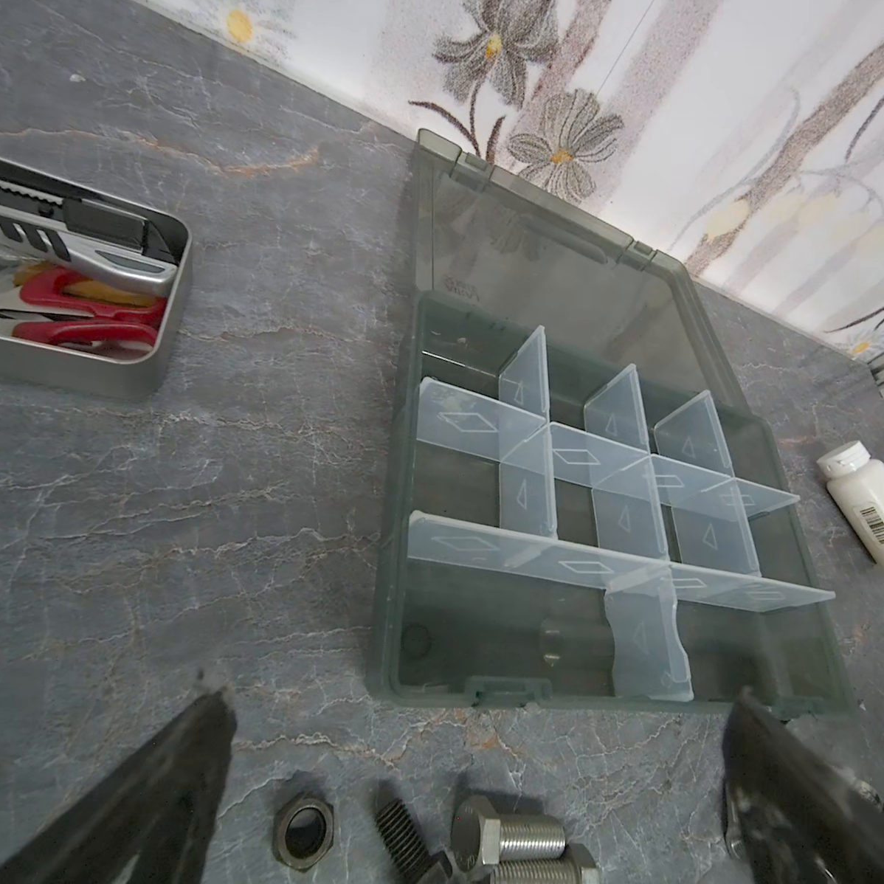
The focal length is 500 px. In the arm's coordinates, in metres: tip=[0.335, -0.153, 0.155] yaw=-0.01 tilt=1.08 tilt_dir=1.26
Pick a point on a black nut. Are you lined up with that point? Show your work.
Black nut: pixel (304, 830)
Going straight down, the gripper lands at: (304, 734)
Offset right in the image: about 0.004 m
Offset up in the image: about -0.030 m
Image right, in the arm's axes = (cos(yaw), sin(yaw)) = (cos(-0.01), sin(-0.01)) = (1.000, -0.010)
Image up, in the arm's axes = (-sin(yaw), cos(yaw)) = (0.010, 1.000)
Move = offset right * image right + offset up * image up = 0.004 * (1.000, -0.010) + (-0.030) * (0.010, 1.000) = (0.004, -0.030) m
Target = tip + move = (0.335, -0.153) + (0.004, -0.030) = (0.339, -0.183) m
Distance to move = sqrt(0.004^2 + (-0.030)^2) = 0.030 m
Lined up (within 0.02 m)? 0.030 >= 0.02, so no
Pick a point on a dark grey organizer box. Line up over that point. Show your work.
Dark grey organizer box: pixel (481, 639)
Going straight down, the gripper lands at: (304, 734)
Offset right in the image: about 0.083 m
Offset up in the image: about 0.041 m
Image right, in the arm's axes = (cos(yaw), sin(yaw)) = (cos(-0.01), sin(-0.01)) = (1.000, -0.010)
Image up, in the arm's axes = (-sin(yaw), cos(yaw)) = (0.010, 1.000)
Move = offset right * image right + offset up * image up = 0.083 * (1.000, -0.010) + 0.041 * (0.010, 1.000) = (0.083, 0.040) m
Target = tip + move = (0.335, -0.153) + (0.083, 0.040) = (0.418, -0.113) m
Distance to move = sqrt(0.083^2 + 0.040^2) = 0.092 m
Lined up to begin with (within 0.02 m)? 0.092 >= 0.02, so no
